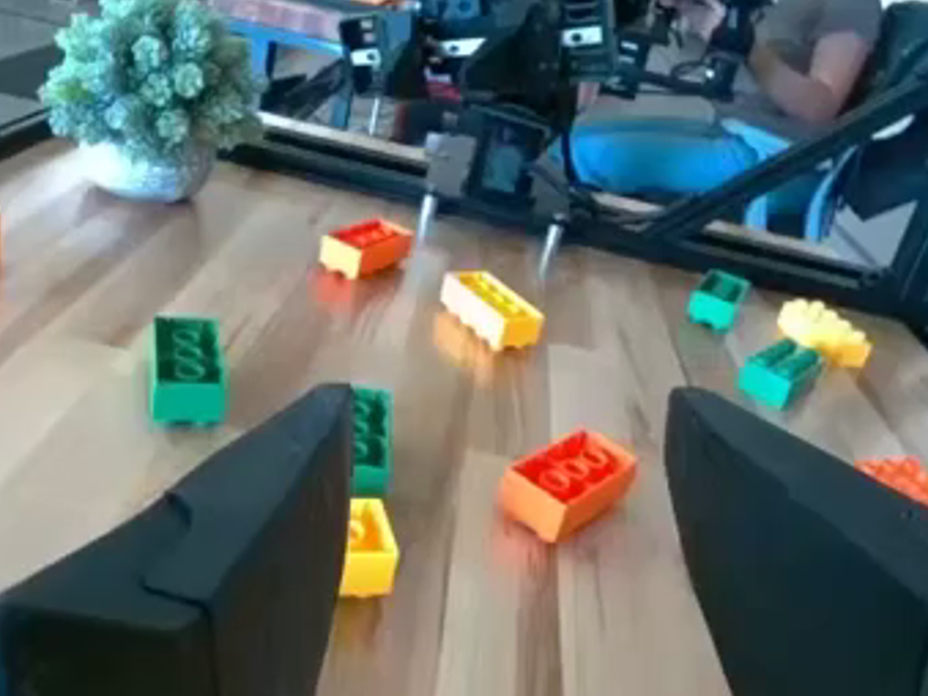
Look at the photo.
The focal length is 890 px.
[request] If an object sitting exactly at the photo's centre swapped places with the green block at pixel (184,335), which way would that object move, left or right?
[reply] left
[request] The gripper is over the orange-red block at pixel (562,486) and must go to the green block at pixel (184,335). Which way across the image should it move, right or left?
[reply] left
